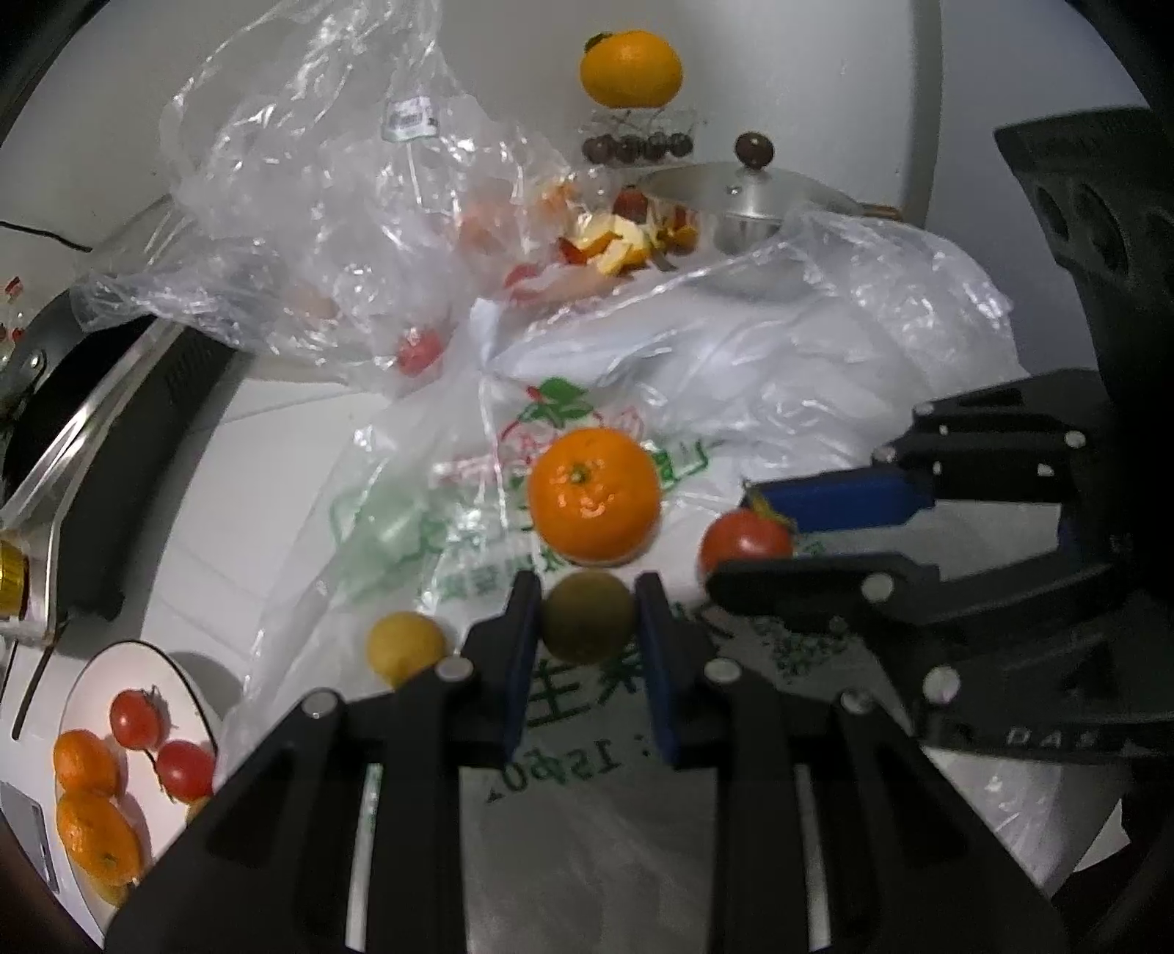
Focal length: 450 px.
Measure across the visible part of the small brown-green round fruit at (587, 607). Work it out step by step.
True size: about 2.5 cm
Edge pixels: (586, 569), (590, 665)
Size in the image = sqrt((590 - 586)^2 + (665 - 569)^2) = 96 px
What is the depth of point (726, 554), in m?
0.120
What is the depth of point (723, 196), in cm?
23.4
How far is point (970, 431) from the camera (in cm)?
9.9
